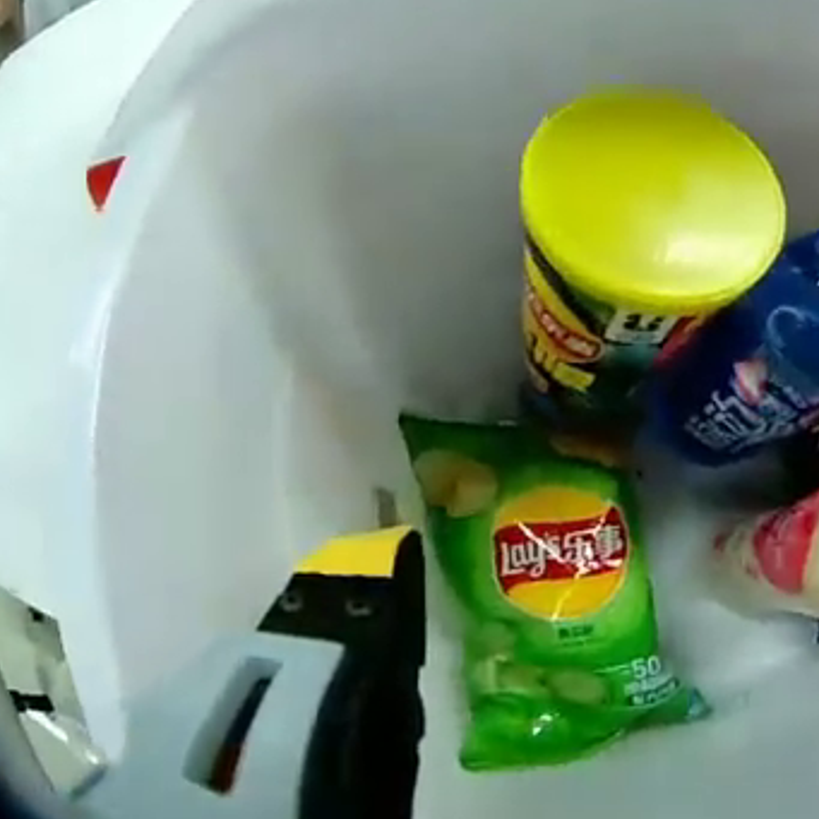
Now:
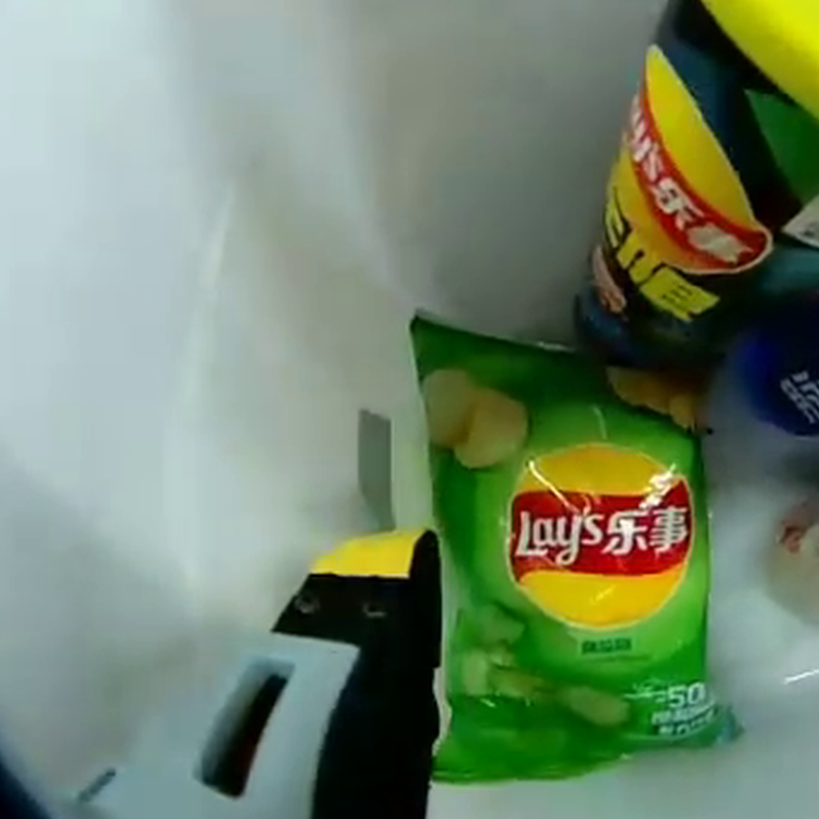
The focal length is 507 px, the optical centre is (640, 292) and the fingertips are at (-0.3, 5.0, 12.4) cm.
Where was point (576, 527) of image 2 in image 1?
[540, 547]
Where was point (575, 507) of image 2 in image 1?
[538, 534]
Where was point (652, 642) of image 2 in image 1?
[608, 625]
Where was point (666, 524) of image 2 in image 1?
[606, 538]
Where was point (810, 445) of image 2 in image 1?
[731, 472]
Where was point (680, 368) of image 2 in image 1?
[596, 428]
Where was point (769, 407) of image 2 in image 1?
[683, 445]
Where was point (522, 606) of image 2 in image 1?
[513, 615]
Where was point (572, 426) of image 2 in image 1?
[530, 478]
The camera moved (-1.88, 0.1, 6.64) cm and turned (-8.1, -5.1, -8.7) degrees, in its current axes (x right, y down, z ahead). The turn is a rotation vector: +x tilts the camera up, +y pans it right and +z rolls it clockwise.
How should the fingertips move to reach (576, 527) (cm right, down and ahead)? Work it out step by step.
Match in image 1: (540, 547)
Lens distortion: too large to triangulate
Depth ~ 14.8 cm
Right of the camera ~ -2.0 cm
Down from the camera ~ 7.5 cm
From the fingertips = (right, down, depth) - fingertips = (-2.0, 7.5, 14.8) - (-0.3, 5.0, 12.4) = (-1.7, 2.5, 2.4) cm
Would the fingertips close on that exact spot? no
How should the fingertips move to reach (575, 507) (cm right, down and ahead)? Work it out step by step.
Match in image 1: (538, 534)
Lens distortion: too large to triangulate
Depth ~ 15.1 cm
Right of the camera ~ -2.1 cm
Down from the camera ~ 6.9 cm
From the fingertips = (right, down, depth) - fingertips = (-2.1, 6.9, 15.1) - (-0.3, 5.0, 12.4) = (-1.8, 1.9, 2.7) cm
Would the fingertips close on that exact spot? no
